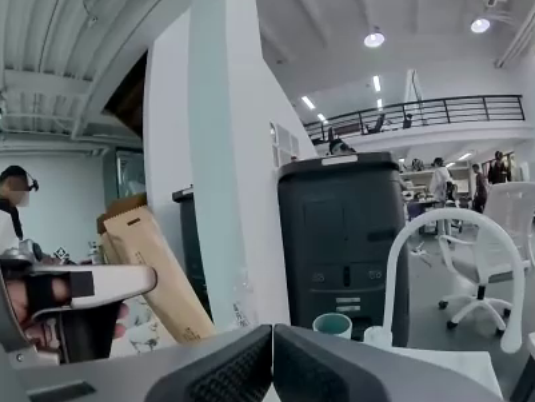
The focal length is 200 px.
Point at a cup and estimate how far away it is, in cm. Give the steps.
Position in the image: (332, 325)
Opposite edges: (314, 319), (351, 328)
Apparent size = sqrt((351 - 314)^2 + (328 - 319)^2) = 38 px
Real size: about 7.8 cm
Distance = focal length * real size / apparent size = 200 * 7.8 / 38 = 41.1 cm
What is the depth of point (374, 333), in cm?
33.8
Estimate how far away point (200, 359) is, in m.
0.068
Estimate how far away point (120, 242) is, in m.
0.164
